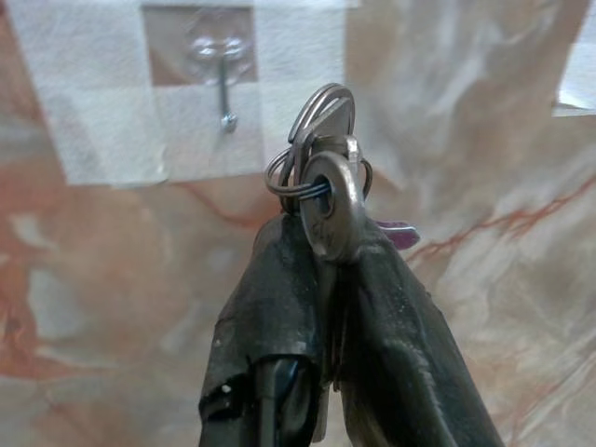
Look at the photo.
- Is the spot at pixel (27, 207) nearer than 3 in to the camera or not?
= no
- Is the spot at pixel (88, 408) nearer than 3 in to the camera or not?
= no
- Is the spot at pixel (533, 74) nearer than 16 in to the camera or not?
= yes
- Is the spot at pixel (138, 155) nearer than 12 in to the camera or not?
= yes
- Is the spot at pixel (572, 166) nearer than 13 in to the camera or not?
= yes
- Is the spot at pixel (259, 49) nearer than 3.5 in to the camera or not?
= no
